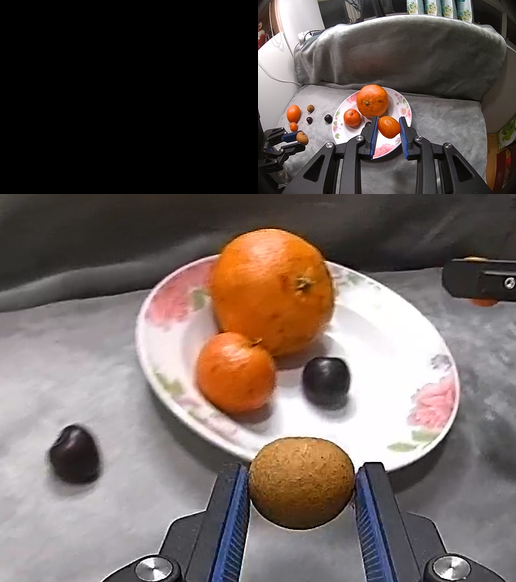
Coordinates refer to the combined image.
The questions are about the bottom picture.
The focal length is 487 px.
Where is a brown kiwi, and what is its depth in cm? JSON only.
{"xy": [301, 482], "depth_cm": 11.2}
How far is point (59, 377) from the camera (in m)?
0.23
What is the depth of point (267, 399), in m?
0.24
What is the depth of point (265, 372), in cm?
23.3
